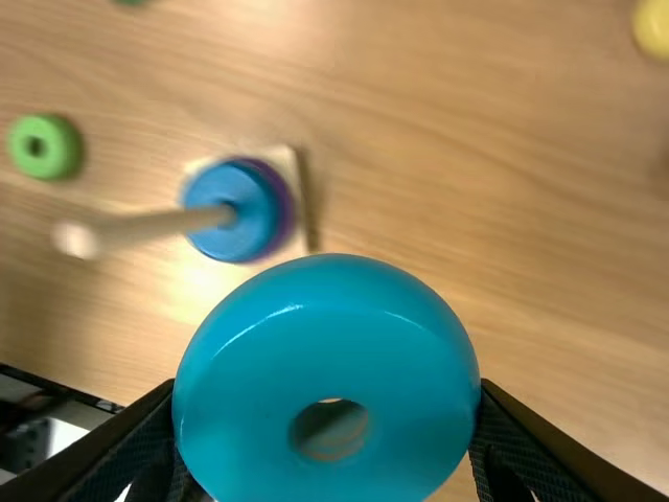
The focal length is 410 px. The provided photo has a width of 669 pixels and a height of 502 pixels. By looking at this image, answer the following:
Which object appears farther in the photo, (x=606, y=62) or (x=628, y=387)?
(x=628, y=387)

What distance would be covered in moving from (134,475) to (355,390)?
41mm

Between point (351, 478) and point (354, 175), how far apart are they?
0.247 meters

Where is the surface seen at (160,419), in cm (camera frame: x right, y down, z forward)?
(-3.2, 3.2, 7.7)

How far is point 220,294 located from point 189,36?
0.204m

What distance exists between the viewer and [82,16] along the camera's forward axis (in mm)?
317

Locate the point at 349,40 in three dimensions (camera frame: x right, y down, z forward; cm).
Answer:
(1.6, -15.4, 29.1)

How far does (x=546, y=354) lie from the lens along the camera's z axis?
31.0cm

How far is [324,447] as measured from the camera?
8.6cm

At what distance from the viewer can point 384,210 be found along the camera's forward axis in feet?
1.013

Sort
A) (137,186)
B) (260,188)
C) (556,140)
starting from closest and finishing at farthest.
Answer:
(260,188)
(556,140)
(137,186)

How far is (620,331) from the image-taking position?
299 millimetres

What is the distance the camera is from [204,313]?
346 mm

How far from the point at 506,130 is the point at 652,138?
96 mm

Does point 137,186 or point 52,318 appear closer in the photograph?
point 137,186

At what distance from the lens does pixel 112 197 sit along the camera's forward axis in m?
0.340

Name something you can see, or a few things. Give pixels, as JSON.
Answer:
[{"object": "light blue ring", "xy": [326, 356]}, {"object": "yellow ring", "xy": [654, 27]}]

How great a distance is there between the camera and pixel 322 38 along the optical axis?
294 mm
